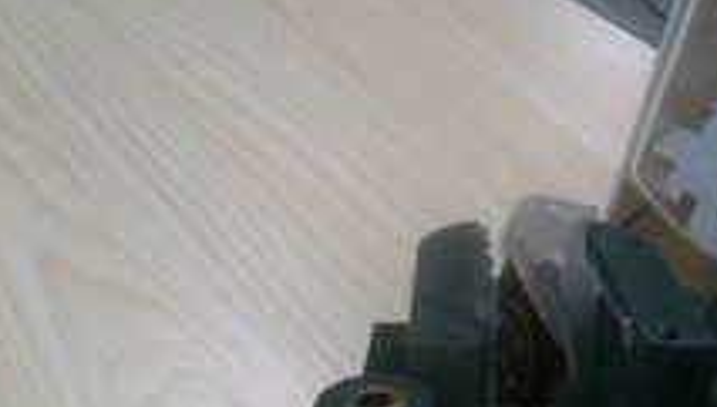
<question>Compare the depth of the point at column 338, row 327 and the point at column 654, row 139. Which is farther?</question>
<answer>the point at column 338, row 327</answer>
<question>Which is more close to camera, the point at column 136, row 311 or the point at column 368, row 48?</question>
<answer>the point at column 136, row 311</answer>
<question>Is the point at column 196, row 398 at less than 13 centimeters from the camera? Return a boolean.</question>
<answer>false</answer>
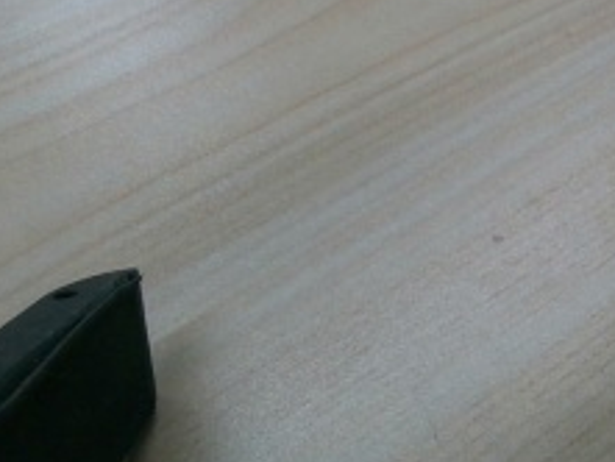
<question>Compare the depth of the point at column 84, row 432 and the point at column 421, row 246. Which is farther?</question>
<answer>the point at column 421, row 246</answer>
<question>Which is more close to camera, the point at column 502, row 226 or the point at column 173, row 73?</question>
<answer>the point at column 502, row 226</answer>
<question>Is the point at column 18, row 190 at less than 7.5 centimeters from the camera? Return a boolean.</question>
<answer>false</answer>
